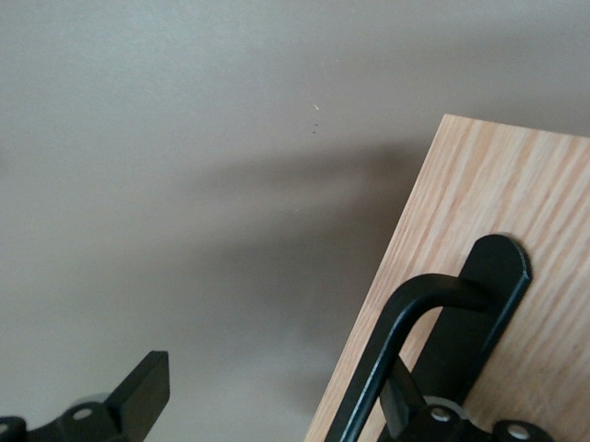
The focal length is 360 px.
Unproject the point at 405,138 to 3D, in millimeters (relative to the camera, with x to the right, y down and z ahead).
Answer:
(107, -87, 356)

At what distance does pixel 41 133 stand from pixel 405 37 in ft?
1.096

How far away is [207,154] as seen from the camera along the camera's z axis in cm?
33.8

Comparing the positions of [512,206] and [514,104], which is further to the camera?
[514,104]

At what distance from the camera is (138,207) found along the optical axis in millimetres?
348

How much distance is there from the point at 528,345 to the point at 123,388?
0.449ft

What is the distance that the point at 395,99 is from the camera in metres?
0.341

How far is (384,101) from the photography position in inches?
13.38

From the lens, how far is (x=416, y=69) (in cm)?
33.3

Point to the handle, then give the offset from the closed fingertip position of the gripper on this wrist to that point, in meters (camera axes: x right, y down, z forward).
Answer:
(415,304), offset (0.054, -0.025, -0.037)

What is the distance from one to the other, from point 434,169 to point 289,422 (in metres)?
0.432

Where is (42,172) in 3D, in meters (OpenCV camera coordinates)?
(-0.233, -0.049, 0.325)

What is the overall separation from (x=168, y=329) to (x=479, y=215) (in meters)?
0.360

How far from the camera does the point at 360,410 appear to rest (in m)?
0.133

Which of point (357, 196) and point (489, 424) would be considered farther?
point (357, 196)

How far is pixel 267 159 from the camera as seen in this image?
347 millimetres

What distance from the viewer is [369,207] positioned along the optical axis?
1.244 feet

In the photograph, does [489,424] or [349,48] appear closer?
[489,424]
